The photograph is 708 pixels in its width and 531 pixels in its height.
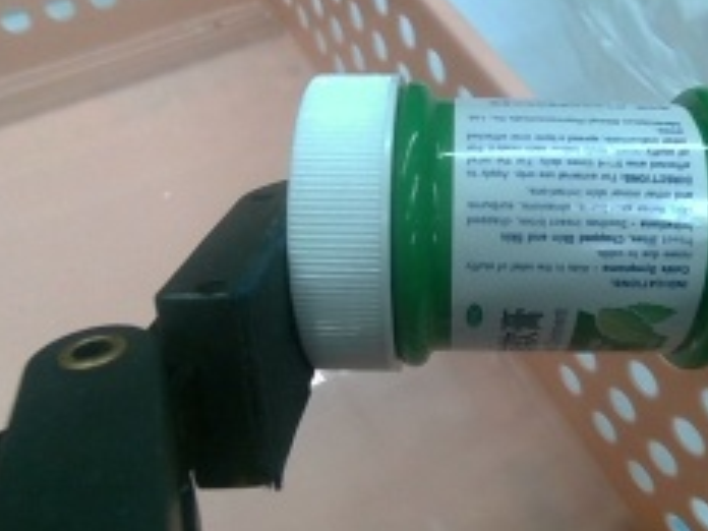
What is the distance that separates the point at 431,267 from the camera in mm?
72

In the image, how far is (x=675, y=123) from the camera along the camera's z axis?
71 millimetres

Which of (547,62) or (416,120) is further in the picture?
(547,62)

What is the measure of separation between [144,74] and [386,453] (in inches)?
6.82

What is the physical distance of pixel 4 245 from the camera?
23.2 cm

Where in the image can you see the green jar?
(526, 224)

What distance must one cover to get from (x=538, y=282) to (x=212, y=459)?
0.039 m

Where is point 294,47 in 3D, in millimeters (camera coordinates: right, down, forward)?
(-22, -86, 270)

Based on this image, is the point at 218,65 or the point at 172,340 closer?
the point at 172,340

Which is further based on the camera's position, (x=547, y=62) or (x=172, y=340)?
(x=547, y=62)

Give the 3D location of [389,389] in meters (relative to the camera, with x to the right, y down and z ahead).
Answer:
(0.011, 0.036, 0.194)

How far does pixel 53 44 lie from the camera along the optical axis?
0.267 m

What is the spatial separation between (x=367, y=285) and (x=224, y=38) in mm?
230

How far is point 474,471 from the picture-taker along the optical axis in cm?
18.0

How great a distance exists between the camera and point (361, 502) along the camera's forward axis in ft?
0.588

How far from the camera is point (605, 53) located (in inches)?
10.09

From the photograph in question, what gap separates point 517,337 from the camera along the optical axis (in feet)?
0.248

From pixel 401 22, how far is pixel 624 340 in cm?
12.7
